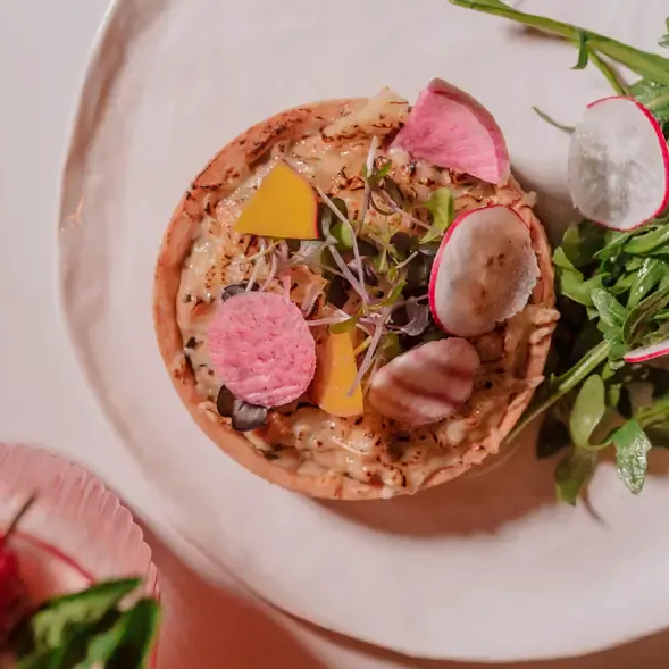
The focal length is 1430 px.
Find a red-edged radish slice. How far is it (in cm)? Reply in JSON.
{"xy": [619, 165], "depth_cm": 36.3}
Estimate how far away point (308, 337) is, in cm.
35.0
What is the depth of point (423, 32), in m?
0.396
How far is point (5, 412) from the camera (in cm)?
39.7
